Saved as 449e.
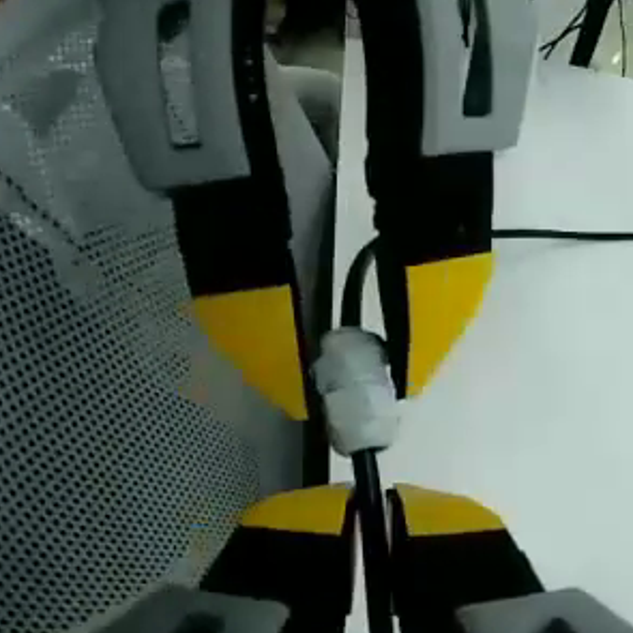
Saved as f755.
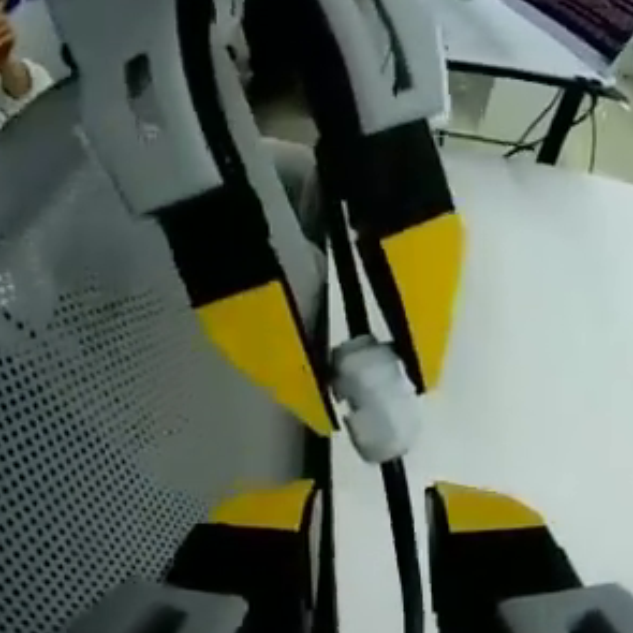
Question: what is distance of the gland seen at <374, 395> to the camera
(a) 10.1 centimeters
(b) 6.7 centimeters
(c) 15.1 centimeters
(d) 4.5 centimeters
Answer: (a) 10.1 centimeters

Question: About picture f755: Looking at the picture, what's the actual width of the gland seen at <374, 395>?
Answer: 1.7 centimeters

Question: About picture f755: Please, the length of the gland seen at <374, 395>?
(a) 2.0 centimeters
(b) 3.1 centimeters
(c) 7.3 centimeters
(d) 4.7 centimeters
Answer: (b) 3.1 centimeters

